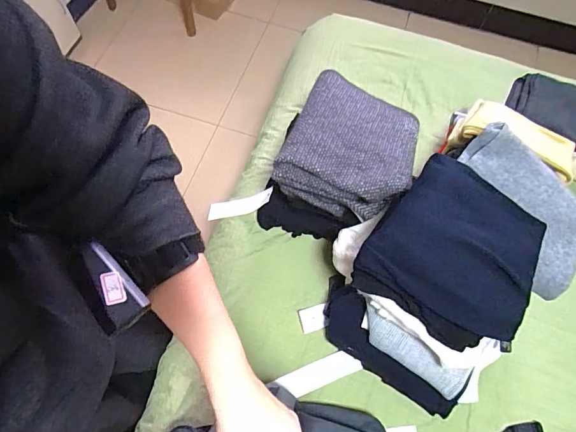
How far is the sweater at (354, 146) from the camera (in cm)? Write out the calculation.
Opposite edges: (293, 120), (410, 185)
True span ≈ 27.0 cm
Span in the image = √((410 - 293)² + (185 - 120)²) = 134 px
Focal length ≈ 390 px
Depth = focal length × true span / span in the image = 390 × 27.0 / 134 = 78.6 cm
